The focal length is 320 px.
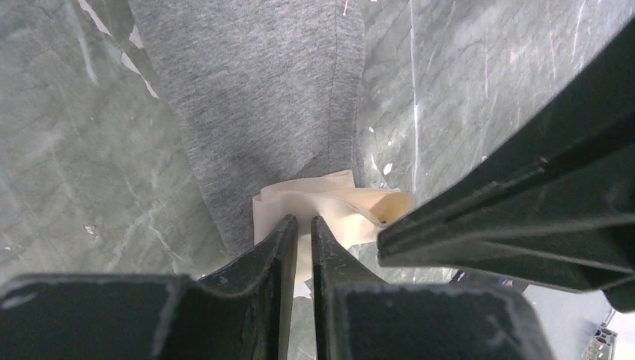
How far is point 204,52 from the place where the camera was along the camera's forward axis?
11.5cm

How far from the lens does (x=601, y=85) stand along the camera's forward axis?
3.27 inches

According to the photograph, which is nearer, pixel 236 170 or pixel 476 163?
pixel 236 170

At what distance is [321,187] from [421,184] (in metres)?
0.089

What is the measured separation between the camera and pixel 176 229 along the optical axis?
0.449 feet

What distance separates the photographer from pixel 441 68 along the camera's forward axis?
204 millimetres

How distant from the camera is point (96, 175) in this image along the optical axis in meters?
0.117

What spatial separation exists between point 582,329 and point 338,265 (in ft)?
2.232

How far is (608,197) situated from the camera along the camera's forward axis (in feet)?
0.255

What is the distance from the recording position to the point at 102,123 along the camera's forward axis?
0.114 meters

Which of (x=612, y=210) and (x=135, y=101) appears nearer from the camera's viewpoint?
(x=612, y=210)

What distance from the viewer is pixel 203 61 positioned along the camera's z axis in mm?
116

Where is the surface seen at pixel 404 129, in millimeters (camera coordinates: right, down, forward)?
(54, -32, 198)

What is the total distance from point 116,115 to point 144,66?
20 millimetres

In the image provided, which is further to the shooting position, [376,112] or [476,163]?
[476,163]

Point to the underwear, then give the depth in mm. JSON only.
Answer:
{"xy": [262, 98], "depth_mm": 133}

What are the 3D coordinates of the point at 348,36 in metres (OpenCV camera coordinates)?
(0.014, -0.065, 0.145)

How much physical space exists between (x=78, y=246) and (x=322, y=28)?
13.0 cm
